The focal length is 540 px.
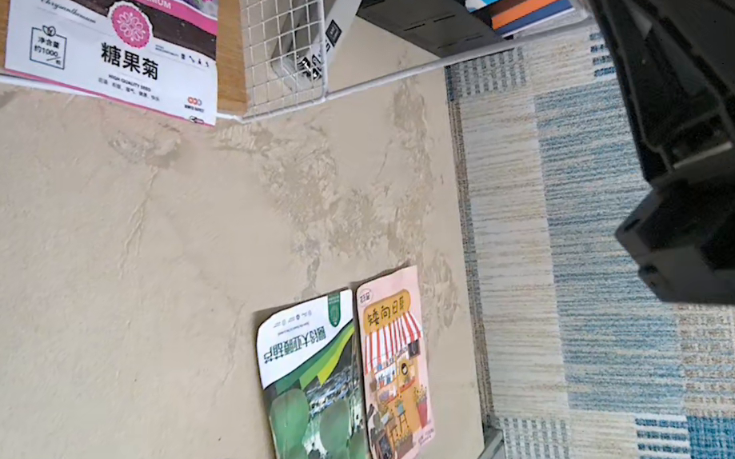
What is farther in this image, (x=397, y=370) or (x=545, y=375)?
(x=545, y=375)

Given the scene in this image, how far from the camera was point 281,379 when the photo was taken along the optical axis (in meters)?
0.404

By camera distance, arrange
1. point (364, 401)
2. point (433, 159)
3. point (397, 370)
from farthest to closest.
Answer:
1. point (433, 159)
2. point (397, 370)
3. point (364, 401)

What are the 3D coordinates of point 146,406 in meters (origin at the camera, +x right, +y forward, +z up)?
(-0.117, 0.322, -0.090)

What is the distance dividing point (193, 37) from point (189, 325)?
16.6 centimetres

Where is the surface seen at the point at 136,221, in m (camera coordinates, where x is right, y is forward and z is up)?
(-0.127, 0.325, 0.006)

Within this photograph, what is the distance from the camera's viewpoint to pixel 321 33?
0.408 m

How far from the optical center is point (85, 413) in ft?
0.968

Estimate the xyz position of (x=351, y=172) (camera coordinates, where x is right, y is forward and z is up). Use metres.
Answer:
(-0.012, 0.500, 0.051)

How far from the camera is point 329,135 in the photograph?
48.0cm

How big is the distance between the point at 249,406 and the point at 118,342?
0.341 feet

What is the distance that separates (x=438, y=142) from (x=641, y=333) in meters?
0.342

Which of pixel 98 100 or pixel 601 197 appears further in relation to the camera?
pixel 601 197

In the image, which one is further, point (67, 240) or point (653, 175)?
point (67, 240)

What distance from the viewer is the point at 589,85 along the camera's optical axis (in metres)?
0.655

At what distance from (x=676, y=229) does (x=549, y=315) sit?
58.1 cm

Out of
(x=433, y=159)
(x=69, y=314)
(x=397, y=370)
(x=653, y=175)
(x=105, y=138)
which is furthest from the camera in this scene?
(x=433, y=159)

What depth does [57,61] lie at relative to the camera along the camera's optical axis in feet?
0.923

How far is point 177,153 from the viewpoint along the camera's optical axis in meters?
0.349

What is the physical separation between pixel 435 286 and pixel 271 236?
0.265m

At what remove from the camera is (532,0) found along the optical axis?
57.9 centimetres

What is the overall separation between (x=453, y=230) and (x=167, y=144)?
40.8cm

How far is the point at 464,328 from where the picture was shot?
0.683 m
